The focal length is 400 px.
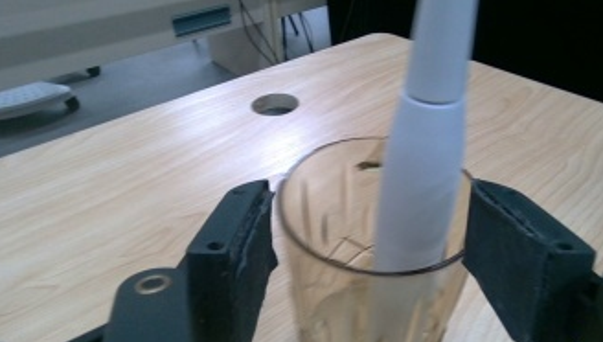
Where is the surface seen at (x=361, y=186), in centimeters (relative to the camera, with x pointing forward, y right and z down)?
(17.8, 2.7, 0.7)

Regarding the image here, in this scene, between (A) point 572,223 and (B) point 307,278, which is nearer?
(B) point 307,278

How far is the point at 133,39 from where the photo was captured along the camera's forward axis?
1.284 meters

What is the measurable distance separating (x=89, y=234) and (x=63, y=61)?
44.15 inches

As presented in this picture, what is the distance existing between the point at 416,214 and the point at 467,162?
0.215 metres

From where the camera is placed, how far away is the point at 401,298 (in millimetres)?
129

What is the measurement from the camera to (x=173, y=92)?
68.64 inches

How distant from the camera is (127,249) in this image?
0.271 m

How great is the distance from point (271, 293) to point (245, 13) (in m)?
1.382

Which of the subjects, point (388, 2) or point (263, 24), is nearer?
point (388, 2)

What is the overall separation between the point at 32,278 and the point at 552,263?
0.289 metres

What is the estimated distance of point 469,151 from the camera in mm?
335

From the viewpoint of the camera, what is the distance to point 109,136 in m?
0.387

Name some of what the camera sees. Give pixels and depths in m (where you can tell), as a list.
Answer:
- toothbrush (420,177): 0.129 m
- cup (370,271)

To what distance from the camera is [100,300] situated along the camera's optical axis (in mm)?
239

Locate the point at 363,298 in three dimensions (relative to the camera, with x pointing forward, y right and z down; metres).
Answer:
(0.130, 0.021, 0.043)

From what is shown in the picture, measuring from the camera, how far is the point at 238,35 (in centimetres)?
169.0

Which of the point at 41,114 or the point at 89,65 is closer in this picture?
the point at 89,65
